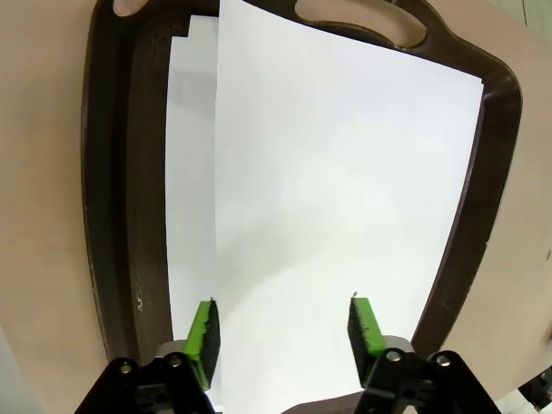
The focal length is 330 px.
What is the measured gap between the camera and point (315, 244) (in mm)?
224

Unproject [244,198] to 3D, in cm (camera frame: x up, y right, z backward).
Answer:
(0.5, -1.9, -20.0)

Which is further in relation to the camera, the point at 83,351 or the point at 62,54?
the point at 83,351

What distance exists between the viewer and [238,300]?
22.3 centimetres

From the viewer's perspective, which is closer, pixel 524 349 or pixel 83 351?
pixel 83 351

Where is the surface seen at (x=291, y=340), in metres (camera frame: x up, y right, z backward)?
(-0.107, 0.013, -0.249)

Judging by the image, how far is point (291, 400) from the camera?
281 mm

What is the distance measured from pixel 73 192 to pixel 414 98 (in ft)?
0.75

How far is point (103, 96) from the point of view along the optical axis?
15.2 centimetres

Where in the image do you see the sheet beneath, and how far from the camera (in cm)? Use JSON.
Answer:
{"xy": [188, 164], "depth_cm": 18.4}

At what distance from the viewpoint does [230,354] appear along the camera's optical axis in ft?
0.78

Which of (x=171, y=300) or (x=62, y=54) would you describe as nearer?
(x=62, y=54)

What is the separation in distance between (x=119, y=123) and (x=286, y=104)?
0.316ft

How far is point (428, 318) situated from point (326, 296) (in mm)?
121

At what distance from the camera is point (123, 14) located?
0.14 m

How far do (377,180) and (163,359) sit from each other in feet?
0.58

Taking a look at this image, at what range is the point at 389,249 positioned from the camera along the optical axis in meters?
0.24

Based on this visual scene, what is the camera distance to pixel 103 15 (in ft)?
0.43
